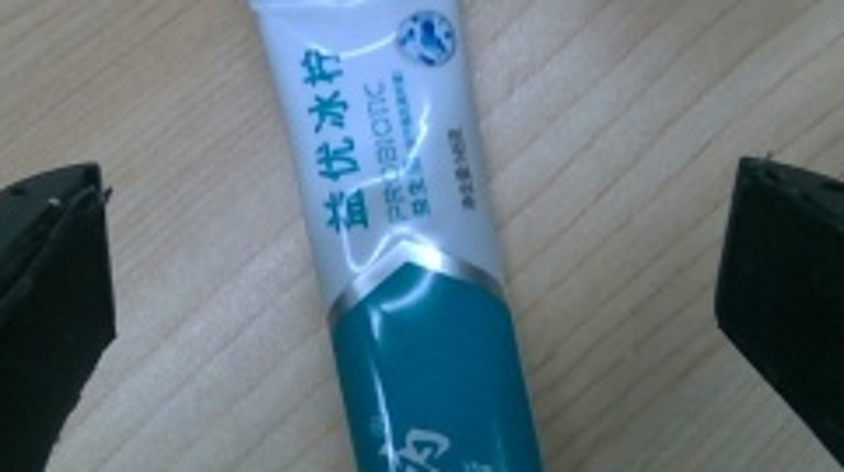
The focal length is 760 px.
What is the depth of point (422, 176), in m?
0.149
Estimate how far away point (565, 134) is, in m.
0.160
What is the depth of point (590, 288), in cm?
15.6
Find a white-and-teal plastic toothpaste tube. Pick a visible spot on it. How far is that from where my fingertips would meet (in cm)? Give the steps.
Where the fingertips would meet: at (401, 207), depth ≈ 11.4 cm
White-and-teal plastic toothpaste tube: at (358, 19), depth ≈ 15.9 cm
Ahead = object depth - fingertip depth = 15.9 - 11.4 = 4.5 cm
Right of the fingertips ≈ -0.5 cm
Down from the fingertips ≈ -3.6 cm
Distance = sqrt(ahead^2 + right^2 + down^2) = sqrt(4.5^2 + (-0.5)^2 + (-3.6)^2) = 5.8 cm
